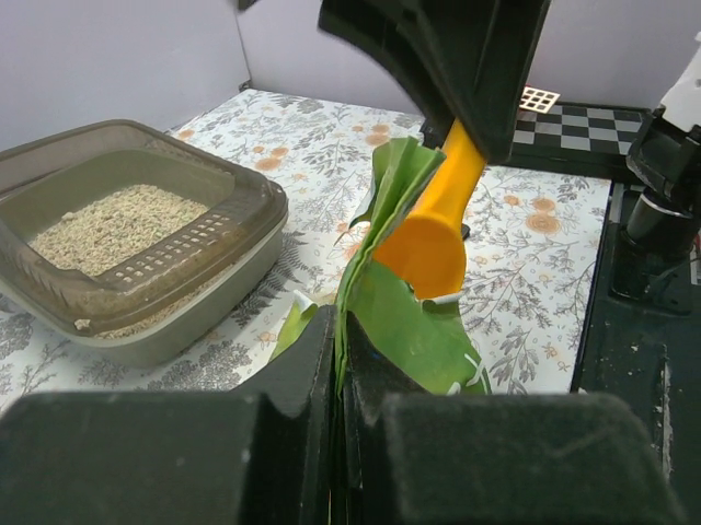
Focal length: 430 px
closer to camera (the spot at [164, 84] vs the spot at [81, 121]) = spot at [81, 121]
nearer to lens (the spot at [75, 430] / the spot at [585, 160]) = spot at [75, 430]
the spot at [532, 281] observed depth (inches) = 17.8
